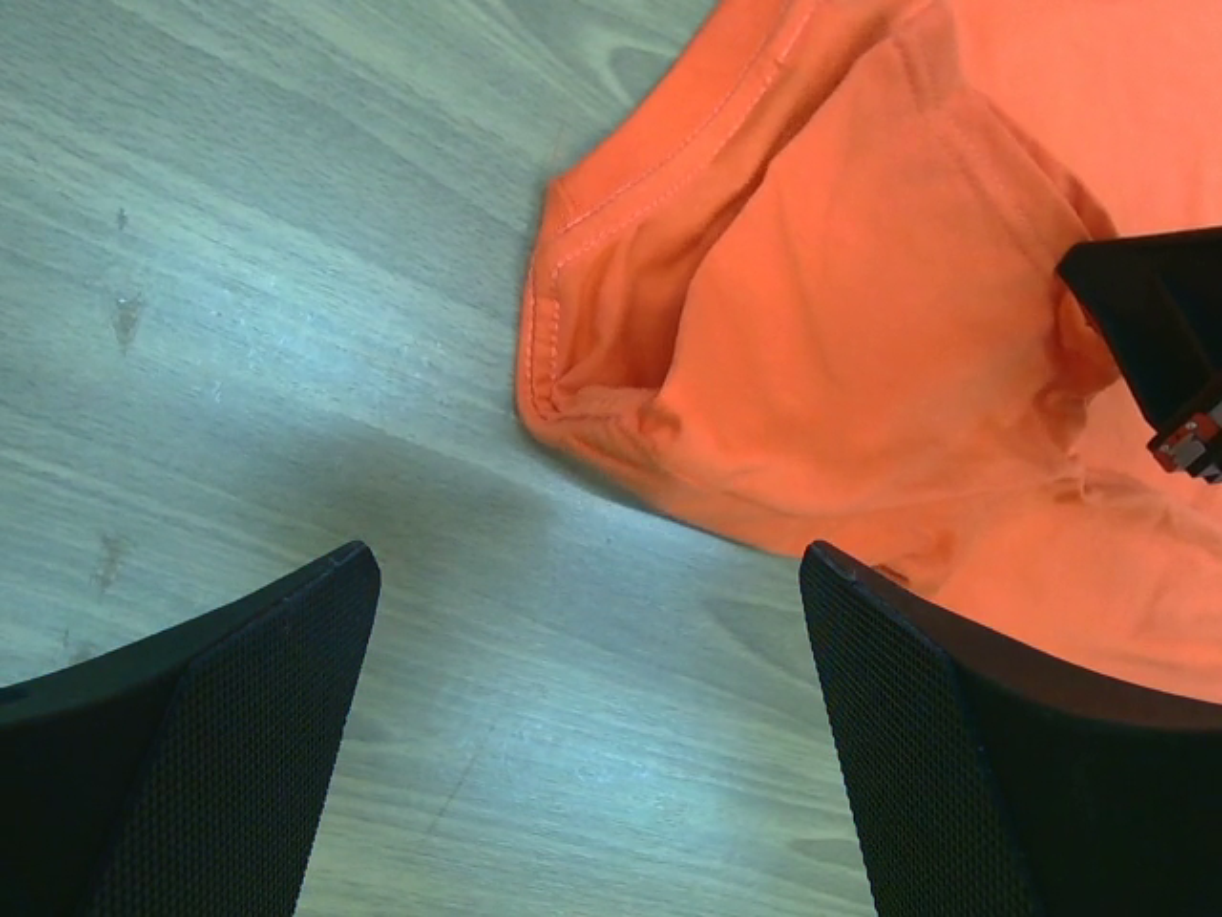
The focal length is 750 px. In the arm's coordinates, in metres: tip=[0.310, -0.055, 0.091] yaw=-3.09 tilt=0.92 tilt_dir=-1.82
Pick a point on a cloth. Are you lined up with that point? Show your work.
Cloth: at (804, 325)
Spot straight below the gripper: (501, 530)
Gap right in the picture ~ 0.101 m
Gap up in the picture ~ 0.065 m
Picture right, in the arm's axes = (cos(yaw), sin(yaw)) = (cos(-3.09), sin(-3.09)) = (-0.999, -0.052)
Picture up, in the arm's axes = (-sin(yaw), cos(yaw)) = (0.052, -0.999)
Move = gap right * picture right + gap up * picture up = 0.101 * (-0.999, -0.052) + 0.065 * (0.052, -0.999) = (-0.098, -0.070) m
Target = tip + move = (0.310, -0.055) + (-0.098, -0.070) = (0.212, -0.125) m
Distance to move = sqrt((-0.098)**2 + (-0.070)**2) = 0.120 m
Lined up (within 0.02 m)? 0.120 >= 0.02, so no
